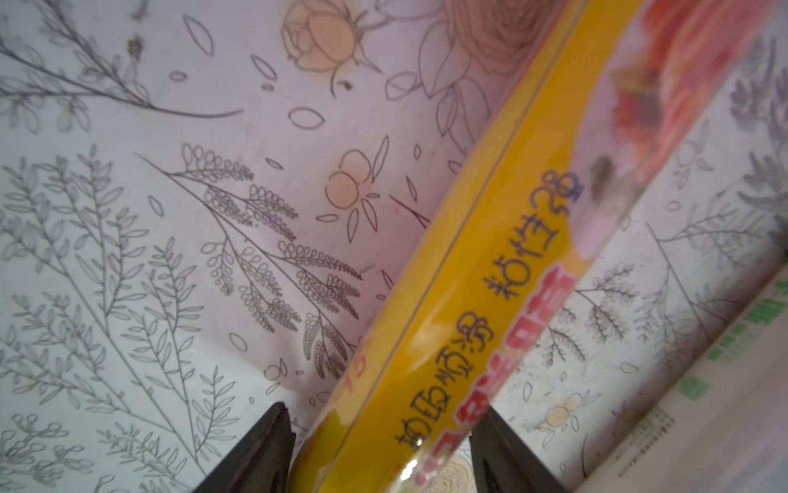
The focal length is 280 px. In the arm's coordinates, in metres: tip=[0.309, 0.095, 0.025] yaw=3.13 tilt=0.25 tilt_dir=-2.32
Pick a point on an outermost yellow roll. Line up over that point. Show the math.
Outermost yellow roll: at (373, 437)
Spot straight below the gripper: (386, 409)
Gap right in the image ~ -0.007 m
Gap up in the image ~ 0.013 m, ignoring height (the point only appears below the landing spot because of the viewpoint)
Image right, in the arm's axes = (cos(yaw), sin(yaw)) = (cos(3.13), sin(3.13)) = (-1.000, 0.012)
Image up, in the arm's axes = (-sin(yaw), cos(yaw)) = (-0.012, -1.000)
Move = gap right * image right + gap up * image up = -0.007 * (-1.000, 0.012) + 0.013 * (-0.012, -1.000) = (0.007, -0.013) m
Goal = tip + move = (0.309, 0.095) + (0.007, -0.013) = (0.316, 0.082) m
Distance to move = sqrt(0.007**2 + (-0.013)**2) = 0.015 m
Lined up before the move (within 0.02 m)? 0.015 < 0.02, so yes
